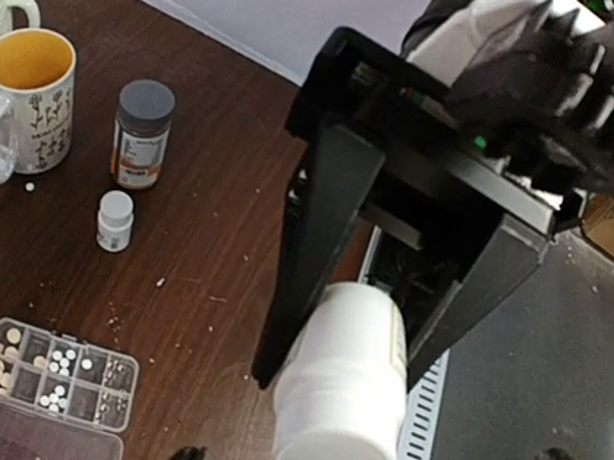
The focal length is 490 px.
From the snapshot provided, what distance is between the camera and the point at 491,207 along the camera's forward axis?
0.14 m

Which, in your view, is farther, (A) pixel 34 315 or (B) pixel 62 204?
(B) pixel 62 204

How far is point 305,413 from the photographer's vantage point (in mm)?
101

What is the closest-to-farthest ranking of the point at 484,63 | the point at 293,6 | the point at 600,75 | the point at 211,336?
1. the point at 600,75
2. the point at 484,63
3. the point at 211,336
4. the point at 293,6

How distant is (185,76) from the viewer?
609 mm

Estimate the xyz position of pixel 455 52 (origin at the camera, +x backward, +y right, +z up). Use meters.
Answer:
(-0.124, 0.040, 0.049)

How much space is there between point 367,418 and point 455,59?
96 millimetres

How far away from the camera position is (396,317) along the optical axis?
0.14 m

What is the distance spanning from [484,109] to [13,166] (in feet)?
1.51

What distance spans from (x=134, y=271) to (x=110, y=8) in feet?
1.35

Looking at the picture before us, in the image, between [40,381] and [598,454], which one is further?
[598,454]

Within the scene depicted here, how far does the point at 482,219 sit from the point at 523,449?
0.48m

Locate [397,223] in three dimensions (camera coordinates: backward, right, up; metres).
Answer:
(-0.183, 0.034, 0.002)

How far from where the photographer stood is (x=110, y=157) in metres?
0.50

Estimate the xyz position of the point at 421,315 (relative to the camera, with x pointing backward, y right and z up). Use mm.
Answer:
(-143, 34, -26)

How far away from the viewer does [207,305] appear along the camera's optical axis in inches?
18.11

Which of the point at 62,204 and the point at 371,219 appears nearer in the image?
the point at 371,219

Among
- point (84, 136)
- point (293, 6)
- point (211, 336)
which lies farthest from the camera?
point (293, 6)

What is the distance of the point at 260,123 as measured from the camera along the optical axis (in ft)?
2.02

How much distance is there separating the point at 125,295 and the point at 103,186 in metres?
0.12

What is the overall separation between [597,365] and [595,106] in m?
0.71

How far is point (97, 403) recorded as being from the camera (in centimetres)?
37.0

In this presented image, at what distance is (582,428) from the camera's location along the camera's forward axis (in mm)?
547
